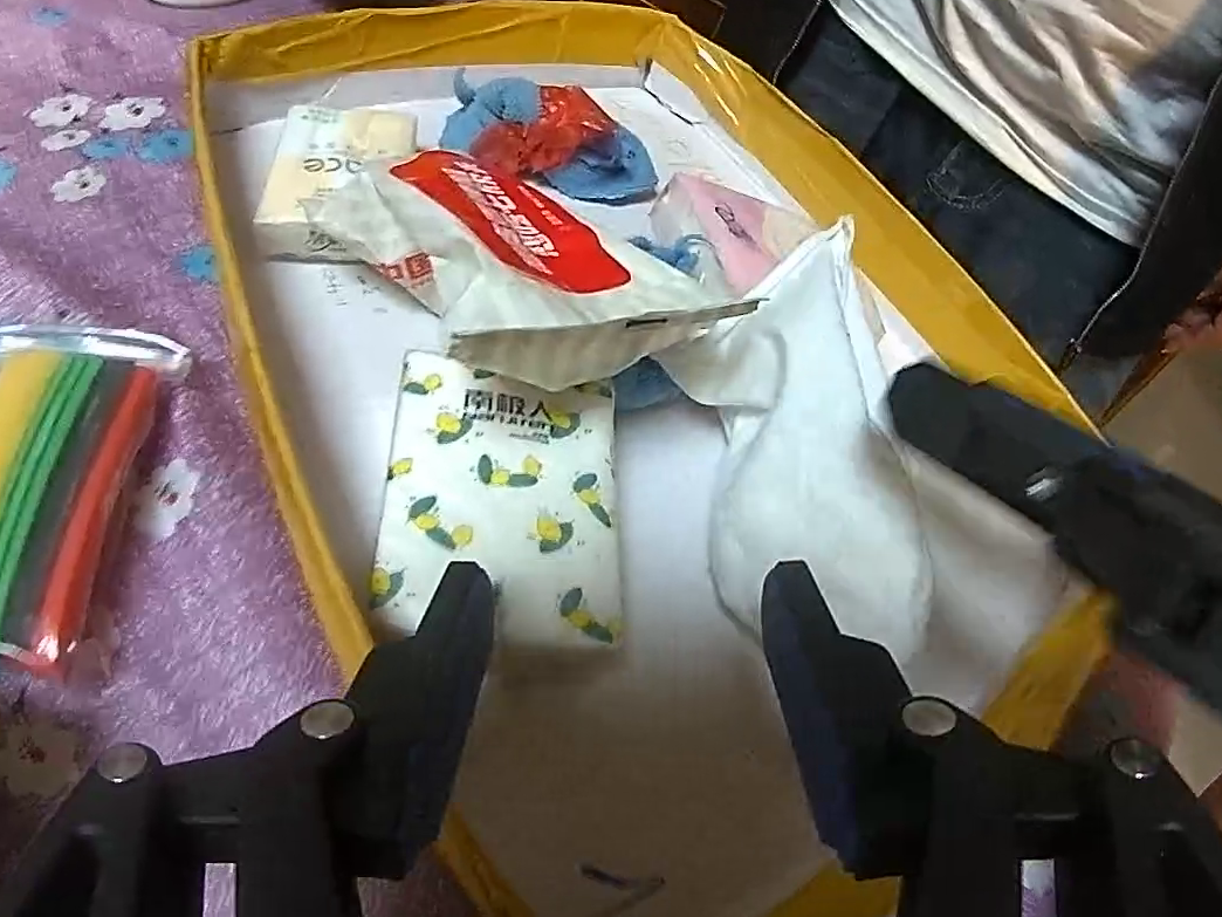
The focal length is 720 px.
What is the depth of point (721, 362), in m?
0.191
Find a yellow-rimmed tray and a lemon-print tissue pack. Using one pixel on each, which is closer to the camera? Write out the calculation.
Yellow-rimmed tray: pixel (304, 423), depth ~ 17.6 cm
Lemon-print tissue pack: pixel (503, 505), depth ~ 15.1 cm
Depths: 15.1 < 17.6
Closer to the camera: lemon-print tissue pack
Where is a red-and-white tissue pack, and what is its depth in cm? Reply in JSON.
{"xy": [513, 258], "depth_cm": 15.1}
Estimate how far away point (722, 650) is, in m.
0.174
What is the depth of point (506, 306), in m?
0.134
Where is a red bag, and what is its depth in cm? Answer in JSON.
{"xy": [548, 137], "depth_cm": 24.4}
